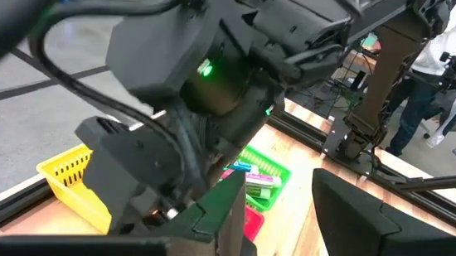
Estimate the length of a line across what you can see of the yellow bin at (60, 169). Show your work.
True size ≈ 10.6 cm
Edges: (61, 154), (96, 228)
Size in pixels = √((96 - 61)² + (228 - 154)²) = 82 px
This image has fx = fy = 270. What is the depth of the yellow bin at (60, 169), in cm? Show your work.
Distance from the camera = focal length · true size / size in pixels = 270 · 10.6 / 82 = 34.9 cm
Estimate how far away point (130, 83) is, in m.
0.135
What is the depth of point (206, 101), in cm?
17.0
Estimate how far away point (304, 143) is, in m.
0.670
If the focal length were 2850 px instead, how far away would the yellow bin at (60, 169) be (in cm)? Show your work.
Distance from the camera = focal length · true size / size in pixels = 2850 · 10.6 / 82 = 368.4 cm
